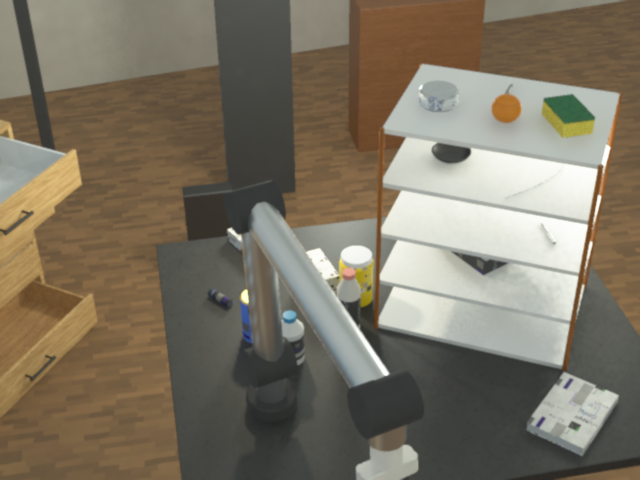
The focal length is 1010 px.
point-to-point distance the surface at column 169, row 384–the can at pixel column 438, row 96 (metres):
1.6
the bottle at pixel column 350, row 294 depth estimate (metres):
2.3
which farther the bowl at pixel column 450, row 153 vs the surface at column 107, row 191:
surface at column 107, row 191
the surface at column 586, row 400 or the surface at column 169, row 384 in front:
surface at column 586, row 400
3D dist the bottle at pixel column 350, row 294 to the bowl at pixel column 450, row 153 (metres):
0.4
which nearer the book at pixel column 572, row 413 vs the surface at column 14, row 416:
book at pixel column 572, row 413
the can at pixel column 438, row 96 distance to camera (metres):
2.1
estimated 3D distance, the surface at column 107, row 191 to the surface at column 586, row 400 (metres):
2.6
